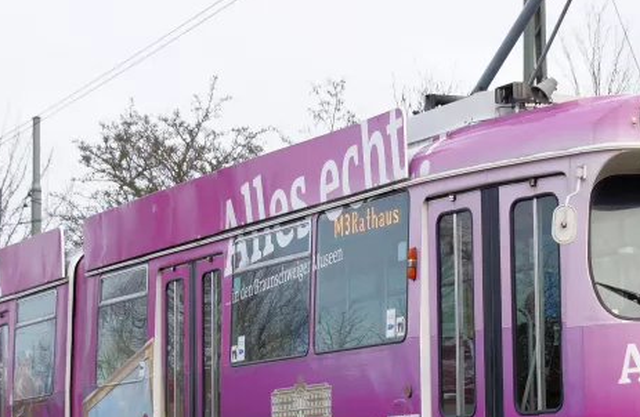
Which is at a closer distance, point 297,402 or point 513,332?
point 513,332

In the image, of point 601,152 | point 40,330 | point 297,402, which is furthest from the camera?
point 40,330

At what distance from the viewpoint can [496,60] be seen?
48.3 feet

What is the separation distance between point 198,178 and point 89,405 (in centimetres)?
317

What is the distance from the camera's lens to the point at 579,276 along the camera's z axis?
10476 millimetres

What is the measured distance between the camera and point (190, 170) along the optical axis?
36.7 m

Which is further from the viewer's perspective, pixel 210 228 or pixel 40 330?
pixel 40 330

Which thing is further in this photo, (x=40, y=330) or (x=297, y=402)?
(x=40, y=330)

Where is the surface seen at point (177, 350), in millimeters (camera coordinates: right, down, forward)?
(-1286, 1281, 15034)

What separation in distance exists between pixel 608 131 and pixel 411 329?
6.84 feet

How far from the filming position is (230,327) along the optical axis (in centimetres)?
1413

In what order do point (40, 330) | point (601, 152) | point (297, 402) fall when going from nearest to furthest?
point (601, 152)
point (297, 402)
point (40, 330)

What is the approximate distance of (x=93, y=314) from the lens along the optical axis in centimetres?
1707

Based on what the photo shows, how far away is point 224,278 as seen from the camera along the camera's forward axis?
1434 centimetres

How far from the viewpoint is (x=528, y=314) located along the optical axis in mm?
10811

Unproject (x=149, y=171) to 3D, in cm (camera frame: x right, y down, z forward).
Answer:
(-375, -81, 3682)

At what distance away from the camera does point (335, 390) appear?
1250cm

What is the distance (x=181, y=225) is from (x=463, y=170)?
177 inches

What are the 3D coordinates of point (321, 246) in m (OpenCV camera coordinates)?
(0.01, 0.30, 12.94)

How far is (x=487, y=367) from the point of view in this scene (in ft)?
36.1

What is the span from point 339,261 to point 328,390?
3.22 feet

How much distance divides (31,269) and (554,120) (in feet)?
31.2

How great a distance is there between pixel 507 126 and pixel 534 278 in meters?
1.15
